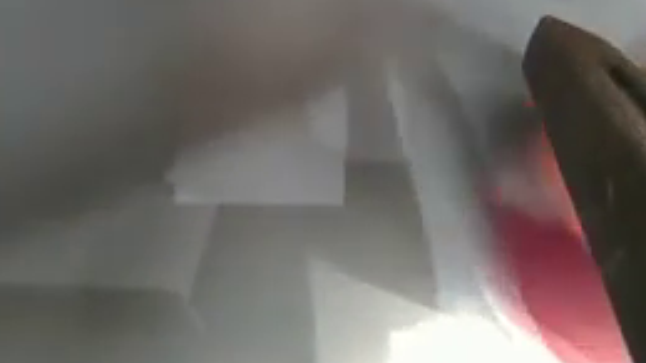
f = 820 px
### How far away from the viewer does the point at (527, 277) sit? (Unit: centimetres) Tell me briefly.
Estimated at 20.4cm.

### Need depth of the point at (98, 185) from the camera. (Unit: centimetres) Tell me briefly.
Its depth is about 18.2cm.

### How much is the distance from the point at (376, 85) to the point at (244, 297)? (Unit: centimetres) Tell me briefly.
Just about 6.4cm.

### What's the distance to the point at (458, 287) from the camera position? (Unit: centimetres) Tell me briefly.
That's 20.0cm.

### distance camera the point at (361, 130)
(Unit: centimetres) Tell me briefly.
It's 20.3cm away.

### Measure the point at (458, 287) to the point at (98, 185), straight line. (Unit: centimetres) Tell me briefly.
It comes to 8.6cm.

